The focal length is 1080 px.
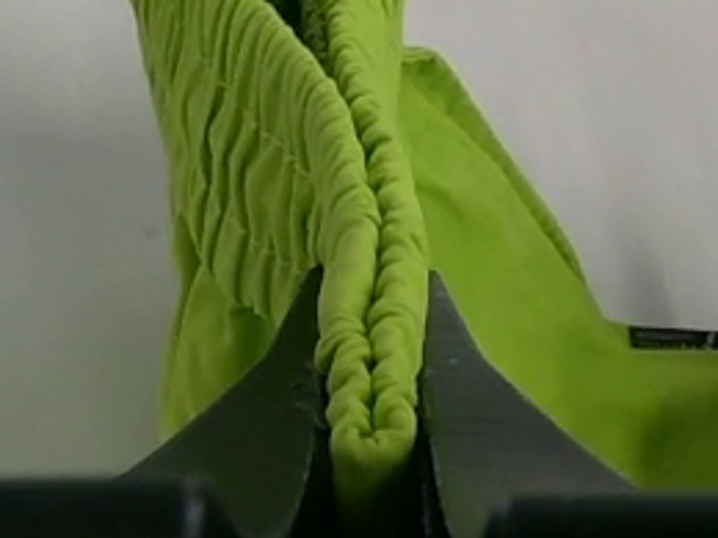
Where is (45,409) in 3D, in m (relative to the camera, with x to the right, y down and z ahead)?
(-0.090, 0.039, 0.318)

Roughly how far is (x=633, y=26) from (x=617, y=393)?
212 mm

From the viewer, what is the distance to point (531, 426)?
9.7cm

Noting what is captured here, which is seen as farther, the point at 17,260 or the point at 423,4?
the point at 423,4

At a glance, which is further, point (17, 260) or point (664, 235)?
point (664, 235)

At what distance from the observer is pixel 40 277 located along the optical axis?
336 mm

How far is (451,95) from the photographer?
421mm

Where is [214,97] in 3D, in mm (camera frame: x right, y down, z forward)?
(-22, -27, 165)

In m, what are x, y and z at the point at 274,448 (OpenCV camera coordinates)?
(-0.007, 0.014, 0.092)

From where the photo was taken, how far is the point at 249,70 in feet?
0.51

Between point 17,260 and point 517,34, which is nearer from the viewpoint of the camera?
point 17,260

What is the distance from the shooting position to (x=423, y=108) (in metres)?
0.41

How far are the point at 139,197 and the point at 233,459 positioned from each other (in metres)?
0.28

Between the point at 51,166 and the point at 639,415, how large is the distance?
21.4 cm

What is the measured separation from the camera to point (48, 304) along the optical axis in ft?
1.09

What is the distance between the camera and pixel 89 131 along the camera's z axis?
367 mm

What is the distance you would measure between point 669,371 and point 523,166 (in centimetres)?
10.2

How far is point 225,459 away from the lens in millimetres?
90

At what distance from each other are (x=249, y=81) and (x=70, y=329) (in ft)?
0.64

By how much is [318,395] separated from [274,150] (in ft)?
0.19

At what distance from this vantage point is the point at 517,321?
1.227ft
